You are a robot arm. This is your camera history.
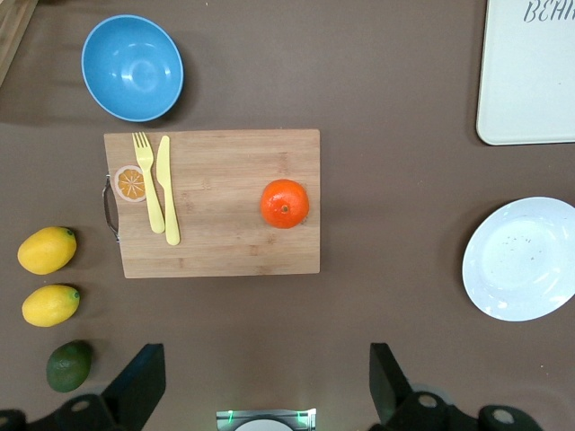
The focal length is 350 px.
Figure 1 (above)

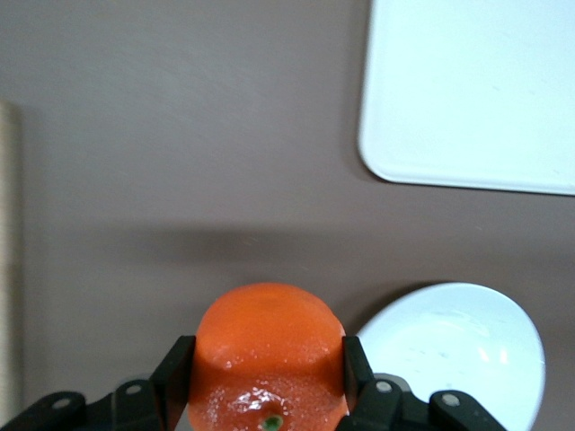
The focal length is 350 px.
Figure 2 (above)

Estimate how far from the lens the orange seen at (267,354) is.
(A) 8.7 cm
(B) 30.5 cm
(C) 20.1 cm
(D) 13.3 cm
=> (D)
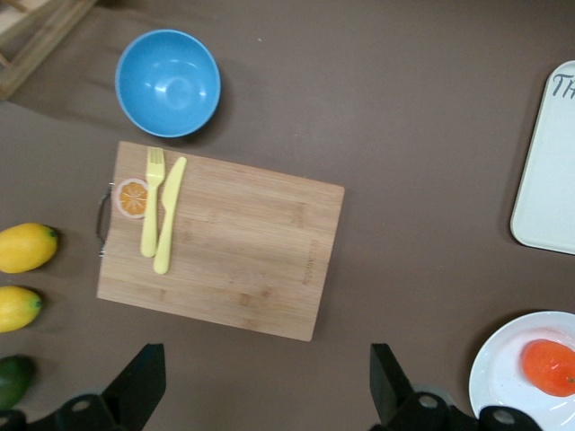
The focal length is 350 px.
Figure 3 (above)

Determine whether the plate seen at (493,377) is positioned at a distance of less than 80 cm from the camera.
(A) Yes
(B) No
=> (A)
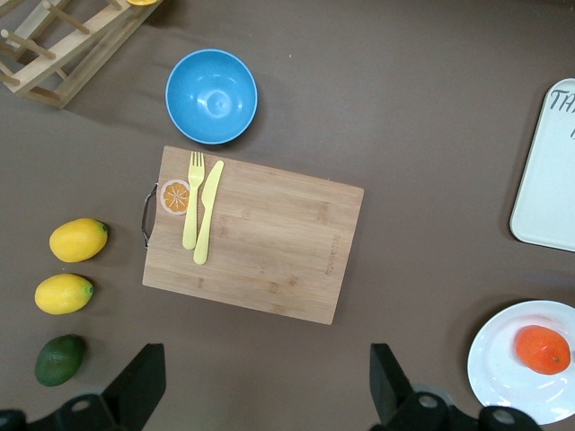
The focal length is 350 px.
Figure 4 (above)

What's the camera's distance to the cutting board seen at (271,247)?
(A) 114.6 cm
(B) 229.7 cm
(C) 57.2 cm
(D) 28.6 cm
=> (C)
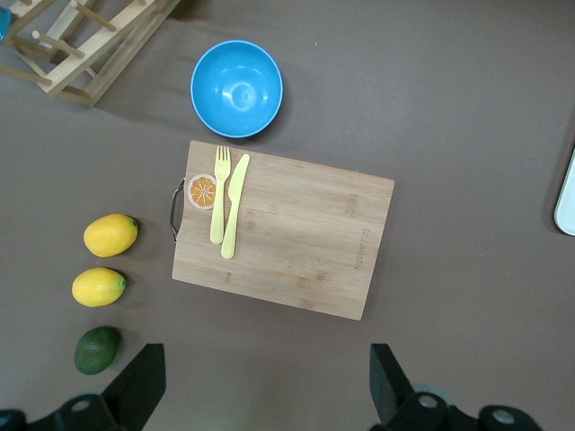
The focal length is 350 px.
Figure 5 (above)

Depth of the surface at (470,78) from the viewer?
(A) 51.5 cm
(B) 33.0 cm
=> (A)
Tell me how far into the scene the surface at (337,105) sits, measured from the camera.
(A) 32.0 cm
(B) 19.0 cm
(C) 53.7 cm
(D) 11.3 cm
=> (C)
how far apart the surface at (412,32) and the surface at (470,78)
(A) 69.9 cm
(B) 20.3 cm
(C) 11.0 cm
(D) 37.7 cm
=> (C)
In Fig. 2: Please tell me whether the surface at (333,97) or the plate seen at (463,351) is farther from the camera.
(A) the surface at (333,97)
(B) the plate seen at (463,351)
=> (B)
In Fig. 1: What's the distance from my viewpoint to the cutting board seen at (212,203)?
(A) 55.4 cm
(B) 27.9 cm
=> (A)
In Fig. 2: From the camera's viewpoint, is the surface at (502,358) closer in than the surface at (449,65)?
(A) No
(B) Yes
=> (A)
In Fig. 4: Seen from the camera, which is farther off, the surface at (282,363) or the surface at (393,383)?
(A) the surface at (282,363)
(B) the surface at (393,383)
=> (A)
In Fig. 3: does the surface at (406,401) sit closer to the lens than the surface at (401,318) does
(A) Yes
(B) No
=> (A)
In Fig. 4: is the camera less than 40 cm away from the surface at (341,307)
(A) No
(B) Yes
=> (A)
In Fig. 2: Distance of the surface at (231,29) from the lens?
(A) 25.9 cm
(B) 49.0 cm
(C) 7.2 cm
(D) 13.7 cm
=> (A)
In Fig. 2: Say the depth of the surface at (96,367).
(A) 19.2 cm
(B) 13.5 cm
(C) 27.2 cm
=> (C)
